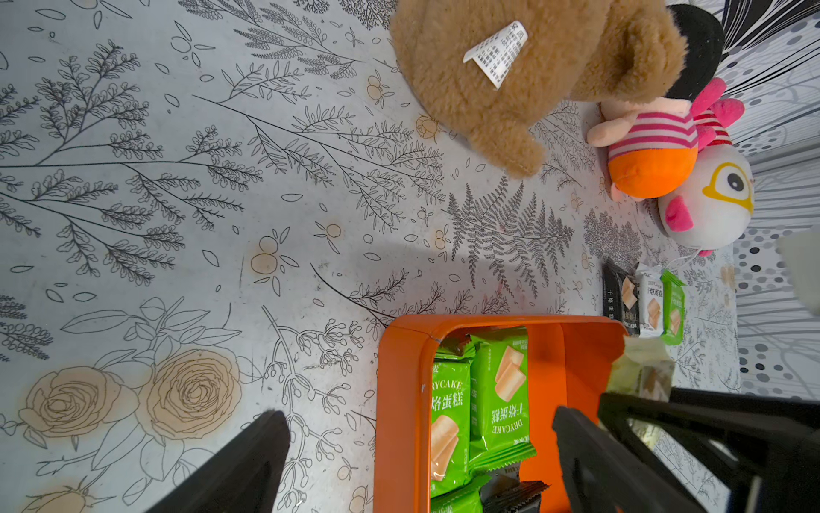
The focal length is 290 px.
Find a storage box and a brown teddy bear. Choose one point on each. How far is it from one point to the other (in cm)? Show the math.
Storage box: at (576, 346), depth ≈ 25.8 cm
Brown teddy bear: at (610, 66), depth ≈ 22.8 cm
Offset in the image plane ≈ 21.6 cm
Depth offset = 25.8 - 22.8 = 3.0 cm
Straight-line distance = √(offset in the image plane² + depth offset²) = √(21.6² + 3.0²) = 21.8 cm
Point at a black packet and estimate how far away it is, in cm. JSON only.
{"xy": [622, 308], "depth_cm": 29.9}
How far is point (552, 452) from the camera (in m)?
0.250
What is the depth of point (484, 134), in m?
0.183
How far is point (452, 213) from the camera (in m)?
0.225
